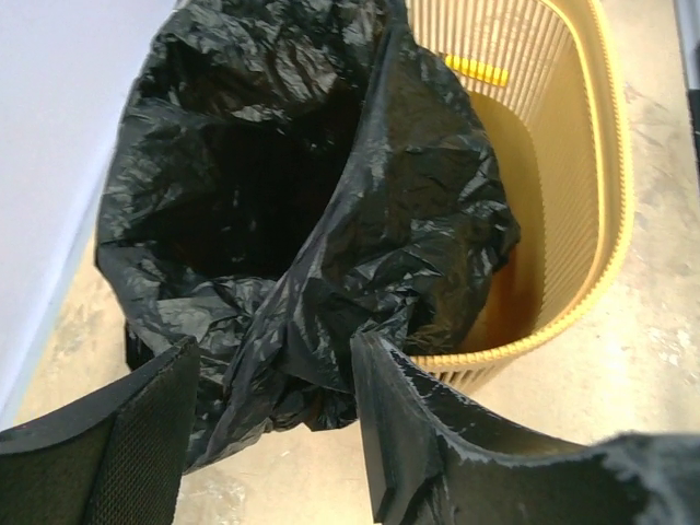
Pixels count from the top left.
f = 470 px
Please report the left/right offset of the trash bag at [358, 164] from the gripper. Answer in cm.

Right: 2.7 cm.

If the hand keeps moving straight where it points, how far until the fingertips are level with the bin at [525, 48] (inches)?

8.4 in.

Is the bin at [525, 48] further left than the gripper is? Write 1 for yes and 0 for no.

0

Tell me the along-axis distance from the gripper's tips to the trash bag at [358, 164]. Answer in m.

0.065 m.

